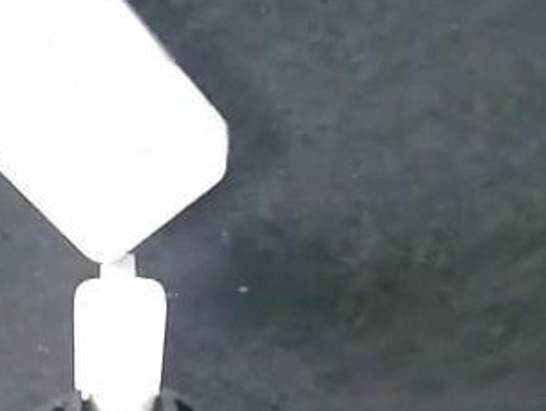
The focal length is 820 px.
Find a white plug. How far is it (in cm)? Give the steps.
Location: (118, 343)
Endpoints: (82, 398), (156, 398)
Span in pixels = 156 - 82 = 74 px
True span ≈ 1.2 cm
Distance = focal length · true span / span in pixels = 820 · 1.2 / 74 = 13.3 cm
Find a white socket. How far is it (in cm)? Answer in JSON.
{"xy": [64, 105], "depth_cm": 12.4}
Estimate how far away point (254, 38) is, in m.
0.135
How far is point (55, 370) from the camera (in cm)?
17.9
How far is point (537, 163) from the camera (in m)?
0.141
